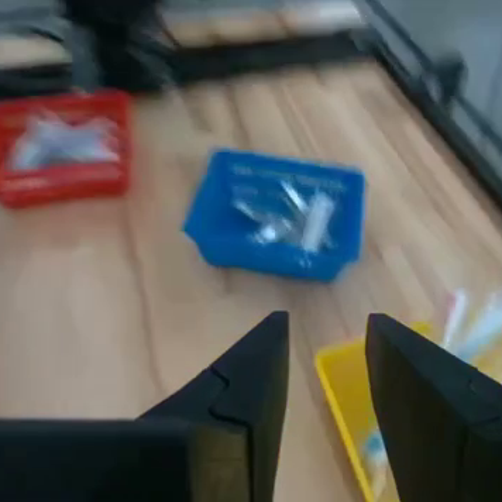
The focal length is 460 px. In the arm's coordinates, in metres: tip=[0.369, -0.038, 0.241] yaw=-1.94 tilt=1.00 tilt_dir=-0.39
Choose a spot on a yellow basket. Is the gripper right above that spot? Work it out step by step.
Yellow basket: pixel (340, 360)
Spot straight below the gripper: (298, 496)
Gap right in the image ≈ 0.029 m
Gap up in the image ≈ 0.081 m
Image right, in the arm's axes = (cos(yaw), sin(yaw)) = (cos(-1.94), sin(-1.94)) = (-0.361, -0.933)
Image up, in the arm's axes = (-sin(yaw), cos(yaw)) = (0.933, -0.361)
Move = gap right * image right + gap up * image up = 0.029 * (-0.361, -0.933) + 0.081 * (0.933, -0.361) = (0.065, -0.056) m
Target = tip + move = (0.369, -0.038) + (0.065, -0.056) = (0.434, -0.094) m
Length of the move = sqrt(0.065^2 + (-0.056)^2) = 0.086 m
Lined up (within 0.02 m)? 0.086 >= 0.02, so no
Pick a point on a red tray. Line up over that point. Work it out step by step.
Red tray: pixel (66, 182)
Spot straight below the gripper: (298, 496)
Gap right in the image ≈ -0.225 m
Gap up in the image ≈ 0.263 m
Image right, in the arm's axes = (cos(yaw), sin(yaw)) = (cos(-1.94), sin(-1.94)) = (-0.361, -0.933)
Image up, in the arm's axes = (-sin(yaw), cos(yaw)) = (0.933, -0.361)
Move = gap right * image right + gap up * image up = -0.225 * (-0.361, -0.933) + 0.263 * (0.933, -0.361) = (0.327, 0.115) m
Target = tip + move = (0.369, -0.038) + (0.327, 0.115) = (0.696, 0.077) m
Length of the move = sqrt(0.327^2 + 0.115^2) = 0.347 m
Lined up before the move (within 0.02 m)? 0.347 >= 0.02, so no
